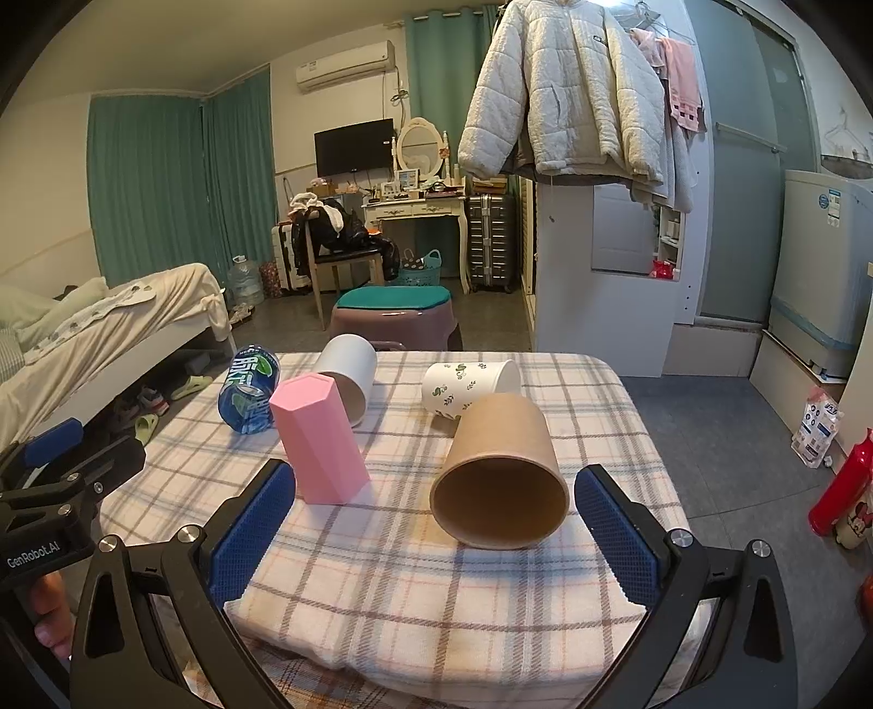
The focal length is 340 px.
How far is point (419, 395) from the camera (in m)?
0.388
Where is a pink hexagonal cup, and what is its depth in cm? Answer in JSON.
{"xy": [318, 439], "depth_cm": 22.8}
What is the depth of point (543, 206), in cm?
103.5
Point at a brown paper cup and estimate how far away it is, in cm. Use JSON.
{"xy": [502, 472], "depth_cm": 26.4}
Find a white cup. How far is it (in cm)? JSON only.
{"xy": [348, 379], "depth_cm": 31.5}
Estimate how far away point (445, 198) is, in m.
2.136
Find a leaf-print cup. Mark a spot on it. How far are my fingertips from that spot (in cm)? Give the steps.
Where the fingertips would meet: pixel (439, 458), depth: about 12.9 cm
Leaf-print cup: pixel (470, 385), depth: about 29.7 cm
Ahead = object depth - fingertip depth = 29.7 - 12.9 = 16.8 cm
Right of the fingertips: about 2.8 cm
Down from the fingertips: about -2.0 cm
Distance = sqrt(ahead^2 + right^2 + down^2) = sqrt(16.8^2 + 2.8^2 + (-2.0)^2) = 17.1 cm
